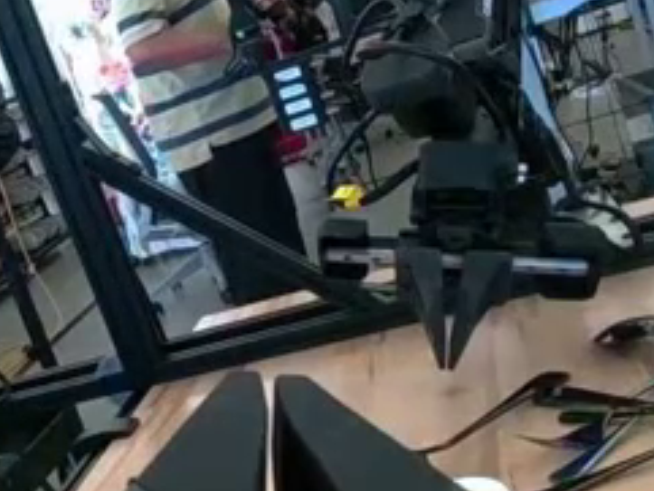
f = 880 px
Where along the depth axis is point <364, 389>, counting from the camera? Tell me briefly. Somewhere near 0.665 metres.
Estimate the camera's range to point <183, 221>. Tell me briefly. Around 0.775 metres.
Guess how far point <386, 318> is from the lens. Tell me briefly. The camera is 0.773 metres from point <386, 318>.
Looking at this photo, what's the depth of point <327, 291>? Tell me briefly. It's 0.783 metres away.
